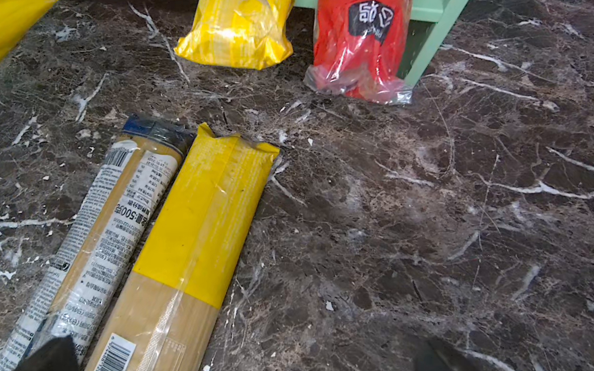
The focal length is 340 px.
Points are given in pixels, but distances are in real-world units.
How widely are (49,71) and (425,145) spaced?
45.4 centimetres

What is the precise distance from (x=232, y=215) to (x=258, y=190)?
0.037 meters

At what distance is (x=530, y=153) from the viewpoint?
0.402m

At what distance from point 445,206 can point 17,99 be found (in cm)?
49.1

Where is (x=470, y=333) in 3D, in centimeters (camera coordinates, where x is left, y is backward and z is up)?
(-14.2, -32.3, -11.5)

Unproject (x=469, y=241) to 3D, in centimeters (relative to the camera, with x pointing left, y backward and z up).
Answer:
(-15.8, -35.6, -4.8)

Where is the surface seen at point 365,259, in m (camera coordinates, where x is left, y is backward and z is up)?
(-0.060, -0.336, -0.063)

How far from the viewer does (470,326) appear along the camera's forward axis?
32.6 cm

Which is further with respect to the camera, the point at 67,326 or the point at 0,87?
the point at 0,87

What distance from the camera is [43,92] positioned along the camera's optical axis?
36.4 centimetres

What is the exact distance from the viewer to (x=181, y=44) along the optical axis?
0.747 feet

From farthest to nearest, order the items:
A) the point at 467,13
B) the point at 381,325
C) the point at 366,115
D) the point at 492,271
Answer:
the point at 467,13 → the point at 366,115 → the point at 492,271 → the point at 381,325

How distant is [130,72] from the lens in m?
0.389

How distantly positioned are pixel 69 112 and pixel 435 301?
42.2 cm

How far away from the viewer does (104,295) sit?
10.71 inches

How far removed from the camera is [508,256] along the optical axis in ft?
1.162

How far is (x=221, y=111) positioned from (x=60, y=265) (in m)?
0.216

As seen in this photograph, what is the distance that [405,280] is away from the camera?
0.334m

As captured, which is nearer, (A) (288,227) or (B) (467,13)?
(A) (288,227)

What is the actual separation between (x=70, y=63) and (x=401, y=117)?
40.8 centimetres

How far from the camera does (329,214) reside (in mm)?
349

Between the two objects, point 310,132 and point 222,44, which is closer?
point 222,44

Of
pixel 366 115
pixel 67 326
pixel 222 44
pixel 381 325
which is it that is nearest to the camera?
pixel 222 44
